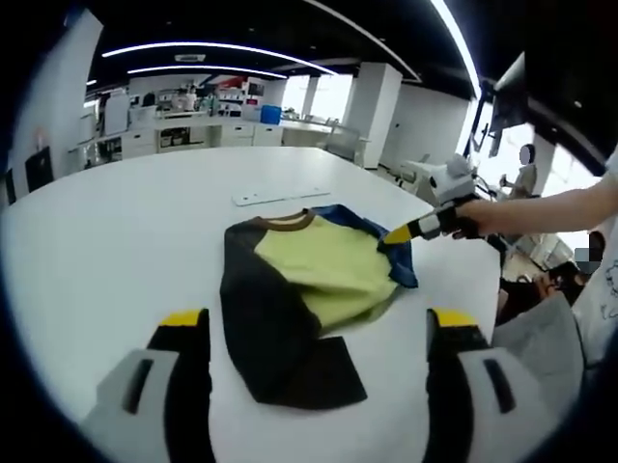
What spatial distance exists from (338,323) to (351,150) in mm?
2936

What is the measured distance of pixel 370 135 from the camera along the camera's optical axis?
3992mm

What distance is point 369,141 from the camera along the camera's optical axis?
3.715m

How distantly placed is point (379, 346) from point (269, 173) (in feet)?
2.002

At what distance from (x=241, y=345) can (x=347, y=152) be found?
3015 millimetres

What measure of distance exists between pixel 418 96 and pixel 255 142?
4237 millimetres

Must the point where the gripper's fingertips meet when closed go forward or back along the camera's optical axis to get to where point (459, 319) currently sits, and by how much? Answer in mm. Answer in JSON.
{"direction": "back", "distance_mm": 46}

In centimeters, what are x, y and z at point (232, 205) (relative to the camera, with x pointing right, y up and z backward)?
(-19.5, 4.7, -43.9)

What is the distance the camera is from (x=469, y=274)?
0.405m

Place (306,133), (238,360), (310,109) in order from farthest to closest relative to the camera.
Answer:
(310,109)
(306,133)
(238,360)

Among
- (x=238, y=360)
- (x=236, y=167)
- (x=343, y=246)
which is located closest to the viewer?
(x=238, y=360)

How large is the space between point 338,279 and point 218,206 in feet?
1.046

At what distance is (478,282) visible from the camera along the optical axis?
1.255ft

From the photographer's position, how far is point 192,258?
0.281 meters

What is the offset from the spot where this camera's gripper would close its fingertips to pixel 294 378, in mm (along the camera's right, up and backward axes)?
(-21, -105, -39)

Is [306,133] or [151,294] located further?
[306,133]

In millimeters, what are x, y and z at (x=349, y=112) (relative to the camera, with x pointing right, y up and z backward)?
(747, 2647, -4154)

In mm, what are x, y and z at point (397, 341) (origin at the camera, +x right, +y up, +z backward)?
(112, -162, -234)

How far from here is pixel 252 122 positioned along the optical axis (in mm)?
2289

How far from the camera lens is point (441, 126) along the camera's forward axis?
368.5 cm

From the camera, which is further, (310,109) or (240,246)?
(310,109)

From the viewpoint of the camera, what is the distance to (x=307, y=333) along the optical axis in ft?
0.681

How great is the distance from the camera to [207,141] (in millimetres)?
2320

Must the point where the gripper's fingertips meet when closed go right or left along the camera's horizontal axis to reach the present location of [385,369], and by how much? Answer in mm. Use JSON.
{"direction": "right", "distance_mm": 88}

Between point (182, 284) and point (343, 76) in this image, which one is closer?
point (182, 284)

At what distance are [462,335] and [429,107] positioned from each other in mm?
5392

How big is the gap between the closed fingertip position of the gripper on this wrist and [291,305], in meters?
0.101
